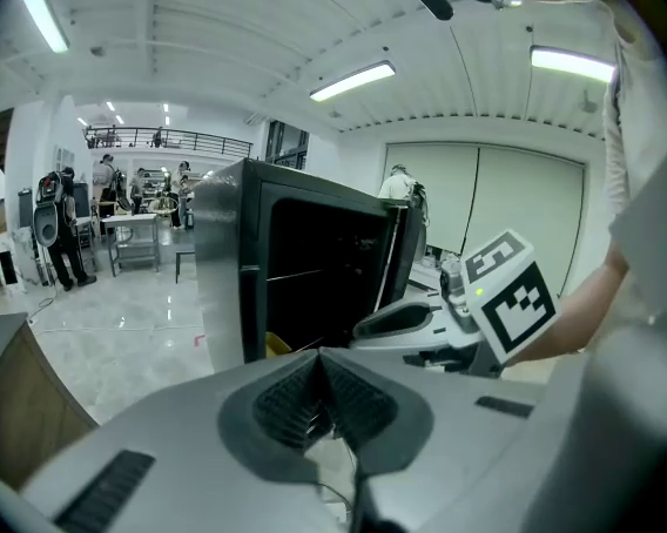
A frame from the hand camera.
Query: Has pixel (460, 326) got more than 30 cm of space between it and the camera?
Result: no
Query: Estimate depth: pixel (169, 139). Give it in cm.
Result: 288.9 cm
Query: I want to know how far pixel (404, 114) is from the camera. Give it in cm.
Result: 251.0 cm
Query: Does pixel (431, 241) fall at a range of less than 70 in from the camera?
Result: no
